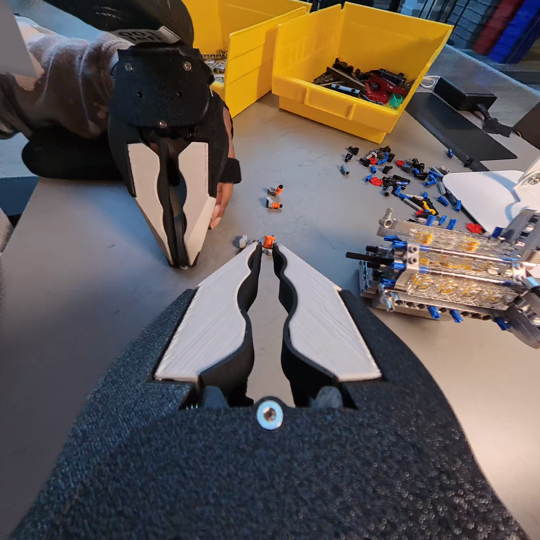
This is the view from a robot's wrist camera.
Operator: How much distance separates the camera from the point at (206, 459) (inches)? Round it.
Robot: Around 2 inches
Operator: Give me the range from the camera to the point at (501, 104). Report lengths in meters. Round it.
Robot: Around 2.44 meters
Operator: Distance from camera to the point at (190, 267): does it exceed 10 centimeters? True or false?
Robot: True
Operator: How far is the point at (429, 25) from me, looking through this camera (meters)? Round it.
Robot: Around 0.42 meters
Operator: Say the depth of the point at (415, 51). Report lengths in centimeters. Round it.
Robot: Around 45 centimeters
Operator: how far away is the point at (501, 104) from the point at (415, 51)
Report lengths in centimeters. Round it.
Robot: Around 326 centimeters
